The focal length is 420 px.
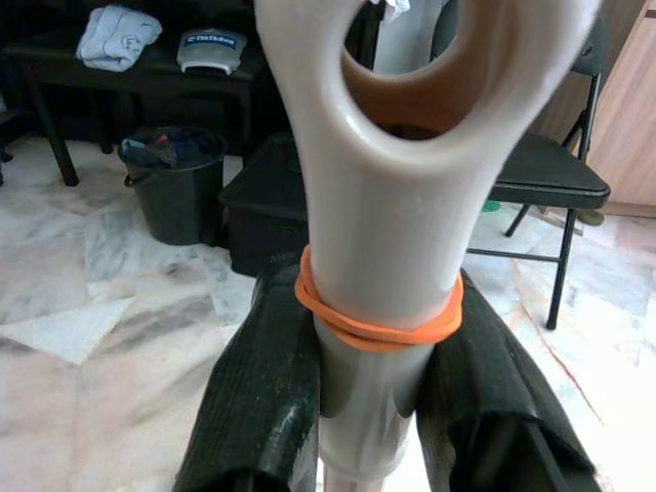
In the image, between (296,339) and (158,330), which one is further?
(158,330)

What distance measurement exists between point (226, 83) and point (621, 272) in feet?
4.138

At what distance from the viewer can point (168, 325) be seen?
961 millimetres

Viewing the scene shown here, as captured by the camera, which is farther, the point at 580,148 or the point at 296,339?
the point at 580,148

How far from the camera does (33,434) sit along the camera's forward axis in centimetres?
77.4

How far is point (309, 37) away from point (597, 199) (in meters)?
0.978

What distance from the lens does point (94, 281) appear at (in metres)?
1.039

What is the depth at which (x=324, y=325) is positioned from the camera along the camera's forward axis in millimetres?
62

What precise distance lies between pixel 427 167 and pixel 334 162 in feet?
0.043

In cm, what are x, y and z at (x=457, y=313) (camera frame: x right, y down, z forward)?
(1.9, 1.0, 6.3)

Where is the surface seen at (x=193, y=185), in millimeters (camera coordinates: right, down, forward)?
(-353, -163, 1057)

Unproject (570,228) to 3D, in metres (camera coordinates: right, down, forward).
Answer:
(0.586, -0.052, 1.009)

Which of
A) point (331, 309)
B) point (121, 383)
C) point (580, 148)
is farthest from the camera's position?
point (580, 148)

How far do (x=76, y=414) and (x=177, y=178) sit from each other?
55.8cm

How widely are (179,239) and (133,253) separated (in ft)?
0.412

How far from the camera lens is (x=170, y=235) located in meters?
1.144

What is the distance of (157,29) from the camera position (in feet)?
3.769

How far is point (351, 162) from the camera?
0.190 ft

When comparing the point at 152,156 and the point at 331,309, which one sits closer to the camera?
the point at 331,309

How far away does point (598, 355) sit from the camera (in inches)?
39.27

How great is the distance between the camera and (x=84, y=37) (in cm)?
106.2

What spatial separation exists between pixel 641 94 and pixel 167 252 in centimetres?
143.7

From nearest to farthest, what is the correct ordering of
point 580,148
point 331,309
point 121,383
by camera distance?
point 331,309 < point 121,383 < point 580,148
